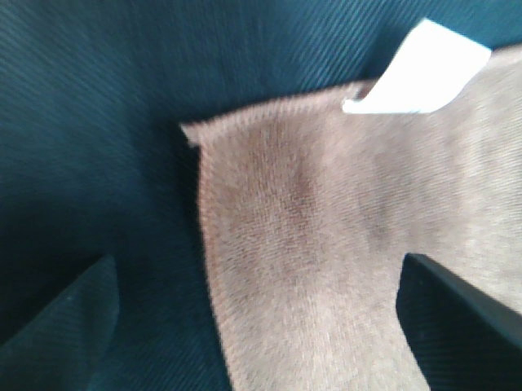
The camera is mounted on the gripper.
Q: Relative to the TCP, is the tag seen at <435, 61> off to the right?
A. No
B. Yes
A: B
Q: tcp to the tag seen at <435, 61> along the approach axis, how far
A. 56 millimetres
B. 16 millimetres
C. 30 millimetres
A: C
